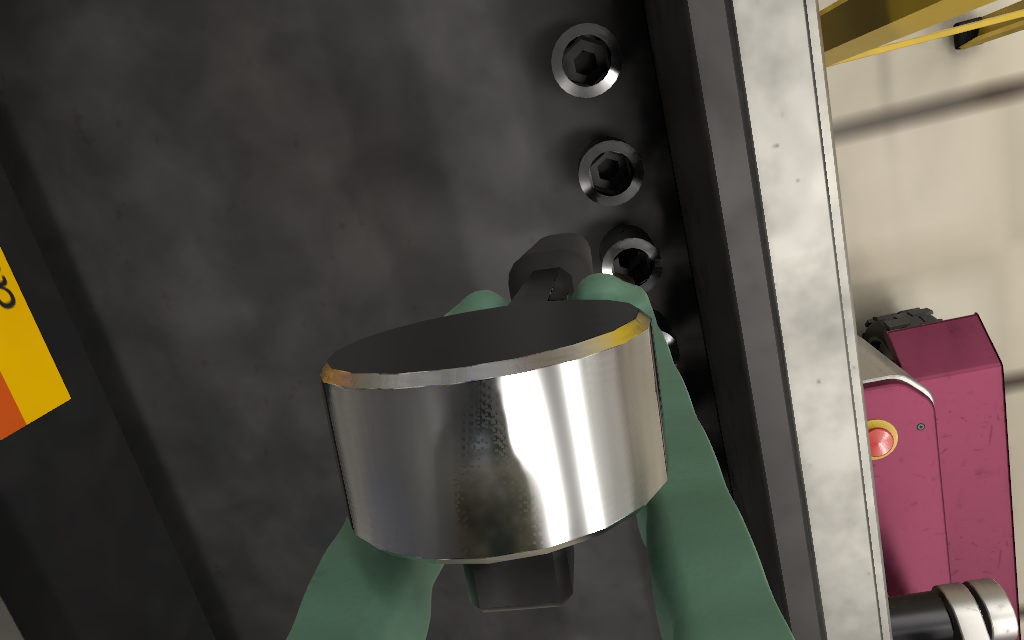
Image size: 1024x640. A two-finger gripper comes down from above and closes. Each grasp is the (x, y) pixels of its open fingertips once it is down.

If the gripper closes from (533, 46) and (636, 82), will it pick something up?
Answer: Yes

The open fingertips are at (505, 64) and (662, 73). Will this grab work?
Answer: Yes

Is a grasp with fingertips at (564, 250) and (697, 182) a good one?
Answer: No

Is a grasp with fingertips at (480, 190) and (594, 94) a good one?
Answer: No

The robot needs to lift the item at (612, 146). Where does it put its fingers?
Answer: [[563, 193], [653, 140]]

